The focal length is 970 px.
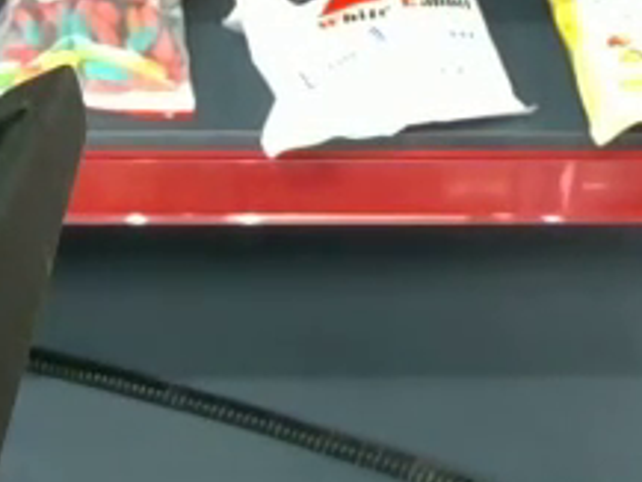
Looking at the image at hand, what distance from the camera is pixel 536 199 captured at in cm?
47.8

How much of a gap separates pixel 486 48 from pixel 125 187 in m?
0.190

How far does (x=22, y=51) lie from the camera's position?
498 millimetres

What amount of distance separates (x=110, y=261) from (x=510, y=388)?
374 mm

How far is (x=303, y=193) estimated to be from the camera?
47.8 centimetres

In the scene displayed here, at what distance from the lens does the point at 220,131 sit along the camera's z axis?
48.2 cm

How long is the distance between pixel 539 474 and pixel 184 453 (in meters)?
0.273

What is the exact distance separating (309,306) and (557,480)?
0.252 meters

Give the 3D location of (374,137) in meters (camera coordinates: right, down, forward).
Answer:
(0.027, -0.049, 0.464)

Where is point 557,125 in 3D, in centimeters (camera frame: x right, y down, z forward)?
(11.8, -5.6, 46.9)

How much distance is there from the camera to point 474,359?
0.817 m

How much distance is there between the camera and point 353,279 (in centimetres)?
87.4

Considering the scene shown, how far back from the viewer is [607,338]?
0.820m

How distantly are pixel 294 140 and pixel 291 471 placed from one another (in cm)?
38.7

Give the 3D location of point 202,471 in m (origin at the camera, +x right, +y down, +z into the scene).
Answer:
(-0.087, 0.175, 0.772)

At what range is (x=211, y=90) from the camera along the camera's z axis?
1.638 ft

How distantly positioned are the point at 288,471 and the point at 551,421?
210 mm

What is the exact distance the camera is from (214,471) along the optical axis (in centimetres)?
77.1
